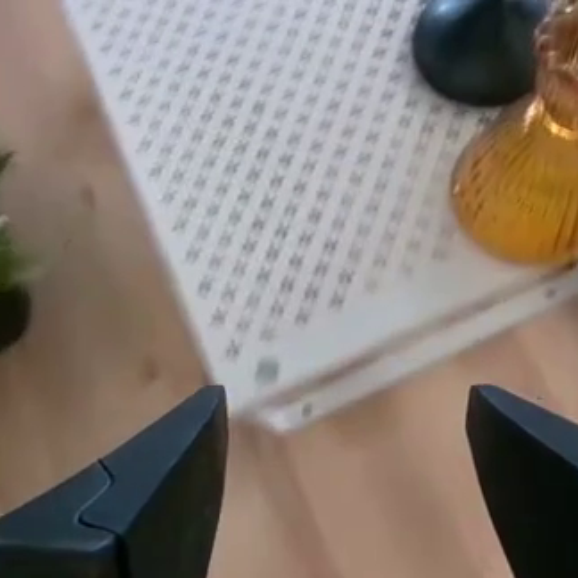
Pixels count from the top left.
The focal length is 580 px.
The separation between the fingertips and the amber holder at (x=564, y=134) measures 147 millimeters.
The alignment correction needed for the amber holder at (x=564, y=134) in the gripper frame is 80 millimeters to the right and 45 millimeters up.
